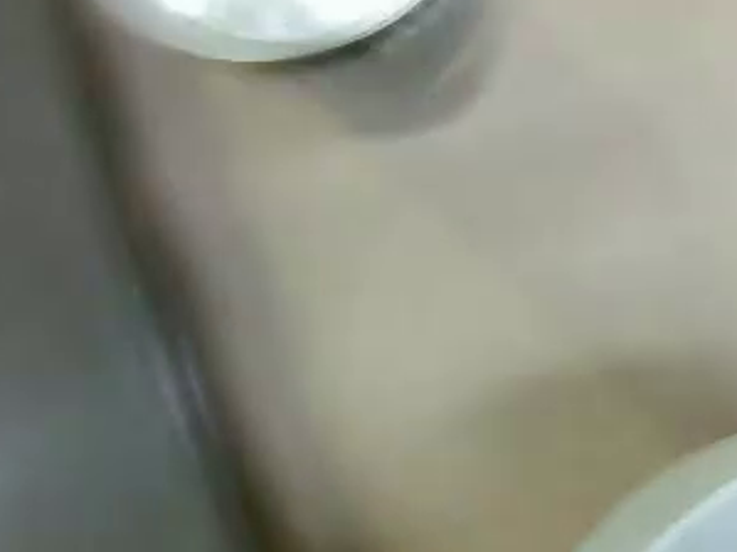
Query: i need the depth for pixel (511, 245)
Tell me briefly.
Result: Roughly 22.4 centimeters from the viewpoint.
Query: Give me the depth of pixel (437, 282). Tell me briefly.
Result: Roughly 22.5 centimeters from the viewpoint.
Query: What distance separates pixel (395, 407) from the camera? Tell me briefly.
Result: 22.8 centimeters or so.
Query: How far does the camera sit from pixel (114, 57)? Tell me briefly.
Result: About 22.2 centimeters from the camera.
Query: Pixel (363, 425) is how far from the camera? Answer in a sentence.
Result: The depth is 22.8 centimeters.
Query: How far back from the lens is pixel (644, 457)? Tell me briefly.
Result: Close to 22.6 centimeters.
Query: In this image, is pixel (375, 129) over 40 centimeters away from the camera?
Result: no
